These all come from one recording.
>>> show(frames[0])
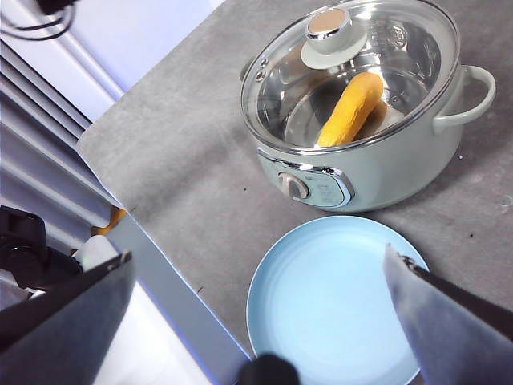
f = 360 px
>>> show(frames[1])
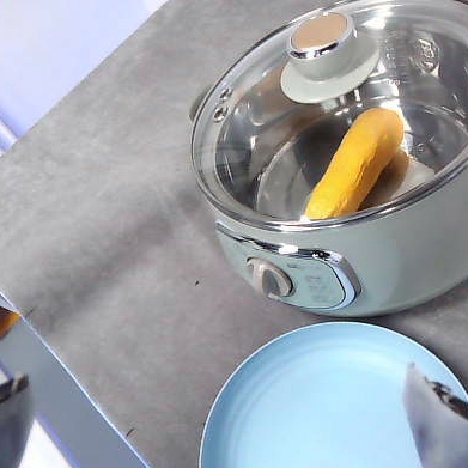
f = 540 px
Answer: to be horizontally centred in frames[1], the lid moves left.
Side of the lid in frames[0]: right.
